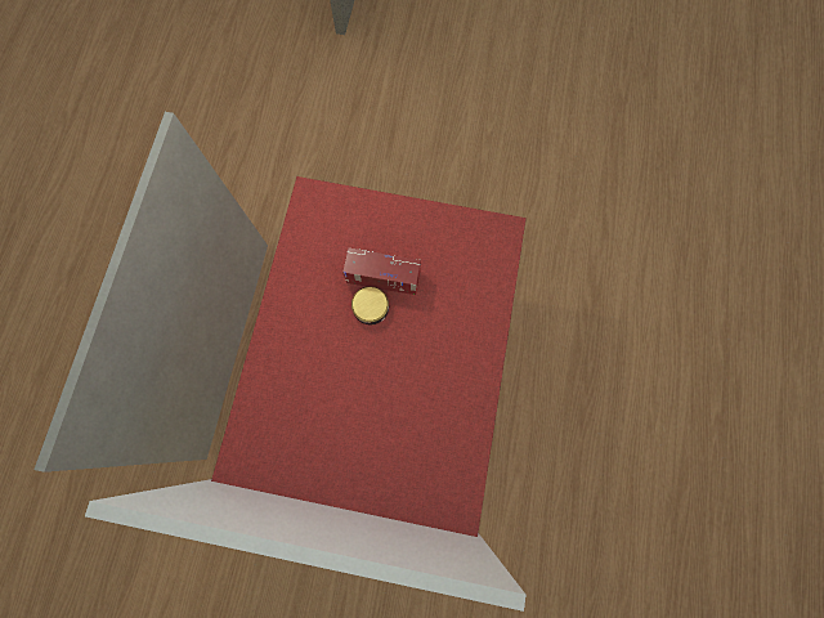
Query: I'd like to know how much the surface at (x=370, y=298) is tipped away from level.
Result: 0 deg.
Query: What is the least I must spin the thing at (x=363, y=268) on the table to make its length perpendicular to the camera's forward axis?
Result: 10 deg.
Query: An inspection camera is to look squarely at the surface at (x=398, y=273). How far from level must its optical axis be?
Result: 90 deg.
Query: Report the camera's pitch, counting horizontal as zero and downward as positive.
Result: 75 deg.
